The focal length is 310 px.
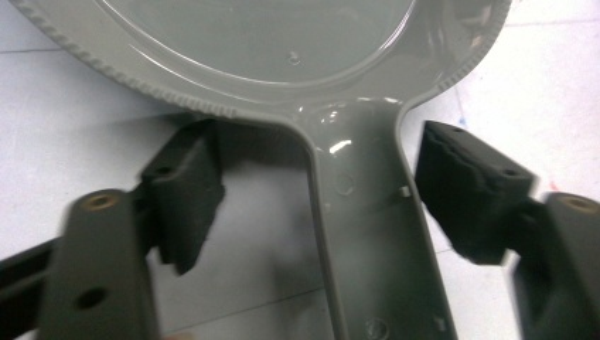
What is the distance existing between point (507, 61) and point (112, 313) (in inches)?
6.72

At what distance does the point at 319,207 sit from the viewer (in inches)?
3.36

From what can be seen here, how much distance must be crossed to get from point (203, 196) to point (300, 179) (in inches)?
1.62

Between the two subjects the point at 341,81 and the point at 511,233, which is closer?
the point at 511,233

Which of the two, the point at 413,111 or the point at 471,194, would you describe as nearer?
the point at 471,194

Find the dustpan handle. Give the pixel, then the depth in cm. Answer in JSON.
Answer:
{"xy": [368, 234], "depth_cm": 8.2}

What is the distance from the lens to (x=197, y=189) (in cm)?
7.2

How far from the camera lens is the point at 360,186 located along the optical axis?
0.09 meters

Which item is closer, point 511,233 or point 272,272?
point 511,233

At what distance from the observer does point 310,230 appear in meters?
0.11

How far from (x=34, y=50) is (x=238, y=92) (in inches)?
2.53

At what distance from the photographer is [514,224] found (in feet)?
0.22

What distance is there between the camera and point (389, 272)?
0.08 metres

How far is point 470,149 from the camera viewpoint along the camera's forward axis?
76mm

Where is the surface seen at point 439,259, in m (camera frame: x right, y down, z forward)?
(0.054, 0.035, 0.116)

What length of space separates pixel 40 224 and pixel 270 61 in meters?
0.09

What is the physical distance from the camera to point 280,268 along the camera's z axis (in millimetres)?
102

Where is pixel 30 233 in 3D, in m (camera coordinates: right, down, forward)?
(-0.076, 0.018, 0.086)
